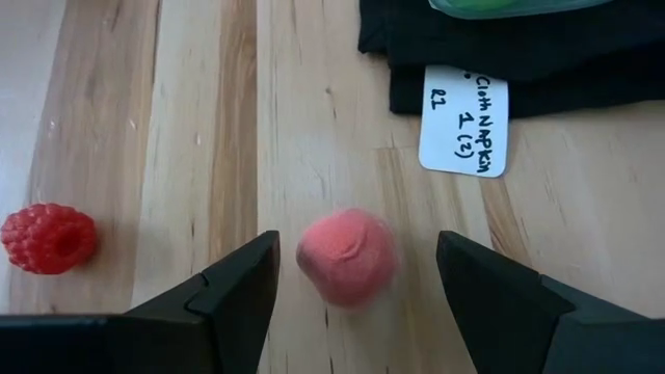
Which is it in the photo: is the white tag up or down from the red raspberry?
Up.
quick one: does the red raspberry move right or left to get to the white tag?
Right.
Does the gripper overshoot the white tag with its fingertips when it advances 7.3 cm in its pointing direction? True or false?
True.
